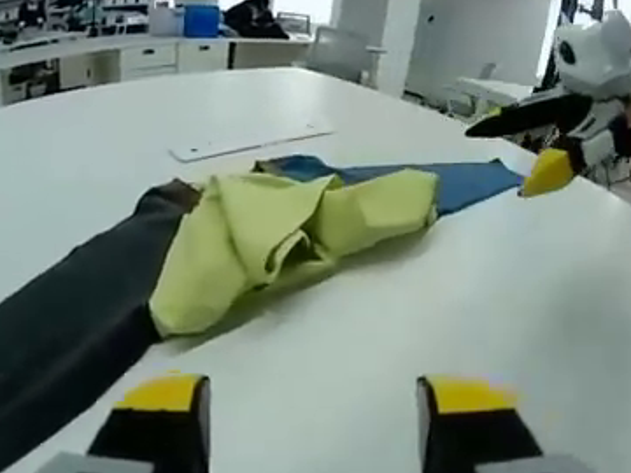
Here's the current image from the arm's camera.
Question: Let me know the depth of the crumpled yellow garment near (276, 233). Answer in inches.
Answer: Looks like 10.1 inches.

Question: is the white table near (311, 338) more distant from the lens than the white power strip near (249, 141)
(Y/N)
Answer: N

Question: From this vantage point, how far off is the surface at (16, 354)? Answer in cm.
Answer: About 17.3 centimeters from the camera.

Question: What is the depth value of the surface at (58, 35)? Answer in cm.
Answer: 354.6 centimeters.

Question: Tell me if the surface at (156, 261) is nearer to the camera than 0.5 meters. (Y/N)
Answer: Y

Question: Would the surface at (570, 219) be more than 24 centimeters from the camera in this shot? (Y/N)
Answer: Y

